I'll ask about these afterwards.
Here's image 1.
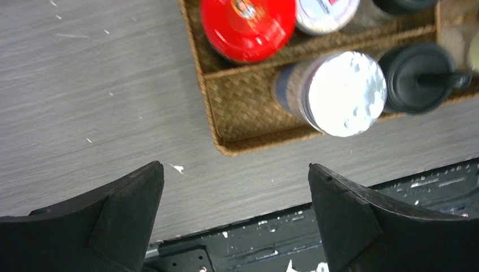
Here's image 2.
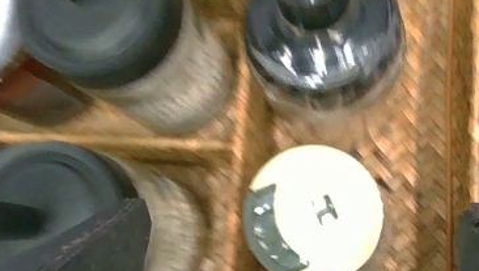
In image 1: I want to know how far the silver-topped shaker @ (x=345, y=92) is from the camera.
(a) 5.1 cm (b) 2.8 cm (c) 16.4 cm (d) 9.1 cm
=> c
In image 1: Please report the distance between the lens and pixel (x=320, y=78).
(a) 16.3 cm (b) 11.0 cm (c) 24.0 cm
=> a
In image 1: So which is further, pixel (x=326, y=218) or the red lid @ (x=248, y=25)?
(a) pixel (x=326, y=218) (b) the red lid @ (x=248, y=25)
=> b
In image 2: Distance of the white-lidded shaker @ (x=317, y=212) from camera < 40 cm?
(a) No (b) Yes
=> b
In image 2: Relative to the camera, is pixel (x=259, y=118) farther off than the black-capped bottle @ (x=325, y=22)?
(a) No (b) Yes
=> b
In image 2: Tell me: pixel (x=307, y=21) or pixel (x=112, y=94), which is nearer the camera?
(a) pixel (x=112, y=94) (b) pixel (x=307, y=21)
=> b
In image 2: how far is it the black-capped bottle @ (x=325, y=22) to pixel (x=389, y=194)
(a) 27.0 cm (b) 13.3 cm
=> b
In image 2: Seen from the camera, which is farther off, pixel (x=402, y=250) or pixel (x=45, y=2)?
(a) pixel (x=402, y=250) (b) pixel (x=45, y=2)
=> a
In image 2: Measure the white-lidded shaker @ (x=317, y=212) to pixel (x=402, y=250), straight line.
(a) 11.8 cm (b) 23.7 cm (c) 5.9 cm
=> a
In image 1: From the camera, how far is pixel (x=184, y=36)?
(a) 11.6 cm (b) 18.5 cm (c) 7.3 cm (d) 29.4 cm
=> d
